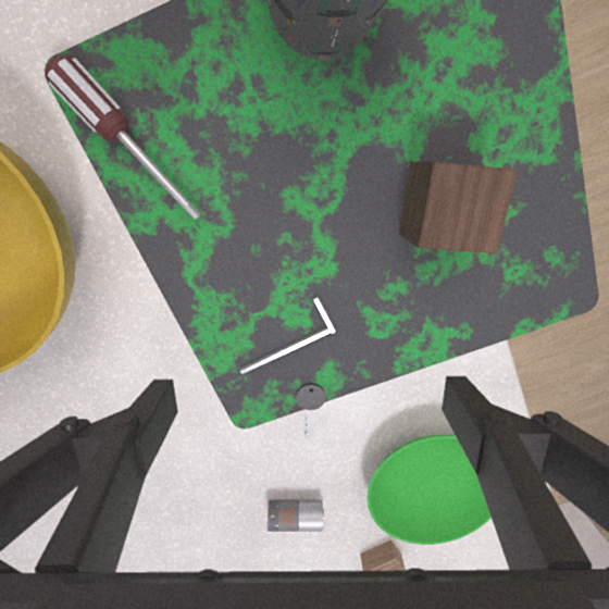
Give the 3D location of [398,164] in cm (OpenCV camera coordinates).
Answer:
(6.4, -9.6, 27.1)

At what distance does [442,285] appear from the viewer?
0.990 ft

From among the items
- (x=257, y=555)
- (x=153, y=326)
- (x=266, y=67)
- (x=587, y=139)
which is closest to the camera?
(x=266, y=67)

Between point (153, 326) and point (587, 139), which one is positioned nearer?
point (153, 326)

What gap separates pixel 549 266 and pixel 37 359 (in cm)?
40.5

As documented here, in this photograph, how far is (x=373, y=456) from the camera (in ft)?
1.174

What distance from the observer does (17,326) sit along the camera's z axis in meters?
0.279

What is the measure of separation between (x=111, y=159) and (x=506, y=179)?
0.819ft

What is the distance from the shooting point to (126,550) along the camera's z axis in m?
0.389

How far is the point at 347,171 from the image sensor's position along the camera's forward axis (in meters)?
0.271

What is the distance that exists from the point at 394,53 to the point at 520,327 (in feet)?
0.727

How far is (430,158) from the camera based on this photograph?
0.885 ft

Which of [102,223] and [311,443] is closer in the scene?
[102,223]

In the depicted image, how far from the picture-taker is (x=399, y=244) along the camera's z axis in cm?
29.0

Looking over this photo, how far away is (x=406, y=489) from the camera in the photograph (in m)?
0.367

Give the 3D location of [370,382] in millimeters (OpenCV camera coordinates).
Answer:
(55, 65, 329)

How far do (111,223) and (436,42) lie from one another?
0.246 m
